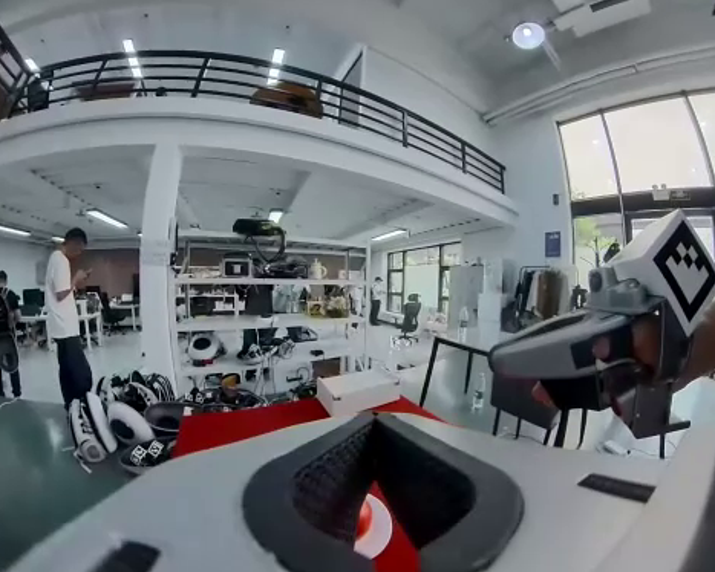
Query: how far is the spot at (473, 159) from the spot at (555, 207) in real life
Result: 174 centimeters
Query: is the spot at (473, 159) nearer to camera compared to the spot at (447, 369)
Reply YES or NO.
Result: NO
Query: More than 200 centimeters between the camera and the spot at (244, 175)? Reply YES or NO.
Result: YES
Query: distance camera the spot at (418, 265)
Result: 611 centimeters
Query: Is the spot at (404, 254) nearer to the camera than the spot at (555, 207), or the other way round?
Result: the spot at (555, 207)
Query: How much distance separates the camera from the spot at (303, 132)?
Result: 209 centimeters
